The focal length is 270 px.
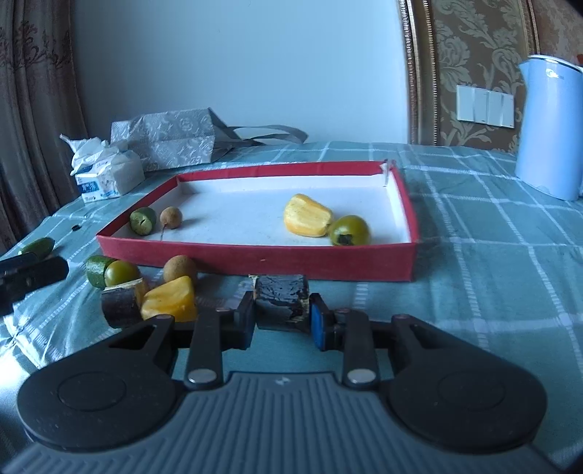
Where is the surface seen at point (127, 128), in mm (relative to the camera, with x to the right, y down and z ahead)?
(-360, -242, 530)

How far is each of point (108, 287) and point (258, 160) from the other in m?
0.395

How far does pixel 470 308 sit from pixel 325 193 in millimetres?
223

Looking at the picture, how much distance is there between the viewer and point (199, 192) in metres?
0.400

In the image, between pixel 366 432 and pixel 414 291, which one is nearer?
pixel 366 432

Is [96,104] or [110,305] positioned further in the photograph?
[96,104]

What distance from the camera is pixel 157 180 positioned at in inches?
20.19

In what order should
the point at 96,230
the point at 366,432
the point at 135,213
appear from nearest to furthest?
the point at 366,432 → the point at 135,213 → the point at 96,230

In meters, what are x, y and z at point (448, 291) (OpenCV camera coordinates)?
(0.125, 0.045, 0.173)

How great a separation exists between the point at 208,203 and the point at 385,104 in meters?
0.563

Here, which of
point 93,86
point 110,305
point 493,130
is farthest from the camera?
point 93,86

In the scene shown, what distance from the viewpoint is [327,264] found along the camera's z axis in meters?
0.193

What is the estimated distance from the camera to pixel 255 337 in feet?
0.547

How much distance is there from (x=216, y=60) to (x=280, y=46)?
0.206m

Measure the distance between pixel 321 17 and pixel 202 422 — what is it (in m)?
0.810

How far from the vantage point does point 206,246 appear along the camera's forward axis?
0.209 metres

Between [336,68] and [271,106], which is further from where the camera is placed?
[271,106]

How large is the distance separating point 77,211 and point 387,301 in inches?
22.34

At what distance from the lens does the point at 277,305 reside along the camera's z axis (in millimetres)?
123

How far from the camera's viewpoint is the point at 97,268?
0.688 feet

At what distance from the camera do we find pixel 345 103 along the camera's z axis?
673mm

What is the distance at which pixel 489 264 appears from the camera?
0.187 meters

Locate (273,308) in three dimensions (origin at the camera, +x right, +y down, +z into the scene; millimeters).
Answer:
(-4, 36, 124)
